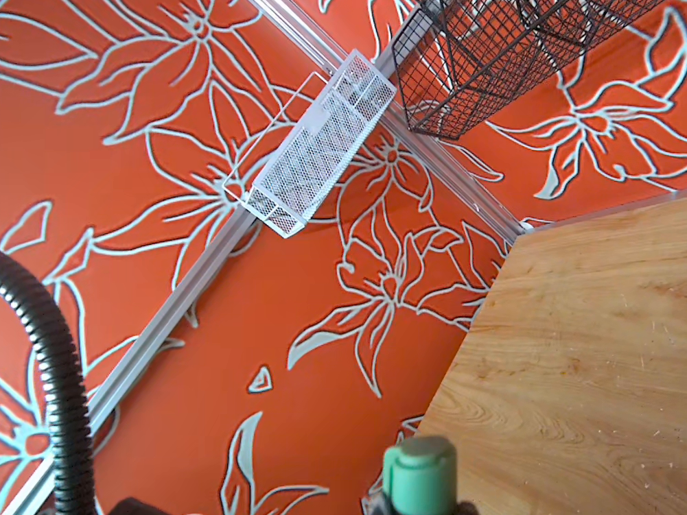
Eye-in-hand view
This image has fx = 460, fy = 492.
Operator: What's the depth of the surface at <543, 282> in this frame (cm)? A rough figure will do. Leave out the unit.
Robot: 70
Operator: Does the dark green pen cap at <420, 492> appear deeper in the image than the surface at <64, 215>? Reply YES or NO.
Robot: NO
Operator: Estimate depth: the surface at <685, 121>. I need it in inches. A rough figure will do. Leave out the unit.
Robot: 19
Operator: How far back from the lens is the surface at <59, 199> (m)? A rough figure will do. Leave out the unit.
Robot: 0.72
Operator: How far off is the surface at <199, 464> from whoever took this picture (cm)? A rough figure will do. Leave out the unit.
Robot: 73
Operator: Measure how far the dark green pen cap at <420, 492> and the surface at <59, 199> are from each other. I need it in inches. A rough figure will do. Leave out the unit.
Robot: 30
